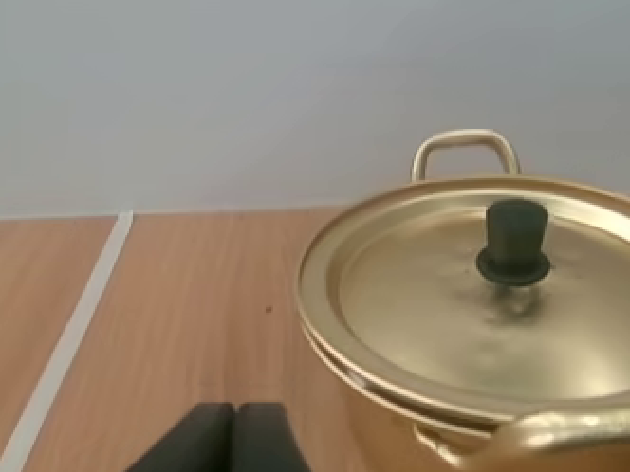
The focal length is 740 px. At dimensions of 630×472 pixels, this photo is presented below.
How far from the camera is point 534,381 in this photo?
23.7cm

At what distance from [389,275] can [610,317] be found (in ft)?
0.277

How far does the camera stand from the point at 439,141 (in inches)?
14.40

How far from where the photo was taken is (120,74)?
46.3 centimetres

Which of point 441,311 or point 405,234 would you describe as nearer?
point 441,311

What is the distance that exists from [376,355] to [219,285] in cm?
19.3

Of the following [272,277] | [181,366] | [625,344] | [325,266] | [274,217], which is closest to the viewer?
[625,344]

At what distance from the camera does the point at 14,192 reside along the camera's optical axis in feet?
1.667

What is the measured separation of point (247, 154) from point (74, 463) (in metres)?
0.238

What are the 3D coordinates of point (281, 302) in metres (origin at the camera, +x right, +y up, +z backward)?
(-0.018, -0.037, -0.409)

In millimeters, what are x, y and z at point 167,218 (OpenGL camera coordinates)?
(-100, 11, -503)

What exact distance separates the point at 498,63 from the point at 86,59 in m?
0.252

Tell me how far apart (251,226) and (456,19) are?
18.1 centimetres

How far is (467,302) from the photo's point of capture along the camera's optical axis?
27.1 cm

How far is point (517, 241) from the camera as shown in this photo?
272 mm

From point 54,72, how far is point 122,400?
226 millimetres

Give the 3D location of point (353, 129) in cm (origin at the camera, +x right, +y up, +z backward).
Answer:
(2.5, 6.8, -47.7)

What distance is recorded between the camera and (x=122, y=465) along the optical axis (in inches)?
12.25

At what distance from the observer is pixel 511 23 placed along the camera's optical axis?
0.440 meters

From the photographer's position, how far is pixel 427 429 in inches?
9.43

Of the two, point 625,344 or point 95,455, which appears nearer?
point 625,344

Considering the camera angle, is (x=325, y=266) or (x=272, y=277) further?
(x=272, y=277)

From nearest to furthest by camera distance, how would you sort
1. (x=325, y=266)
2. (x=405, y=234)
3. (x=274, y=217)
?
(x=325, y=266) → (x=405, y=234) → (x=274, y=217)
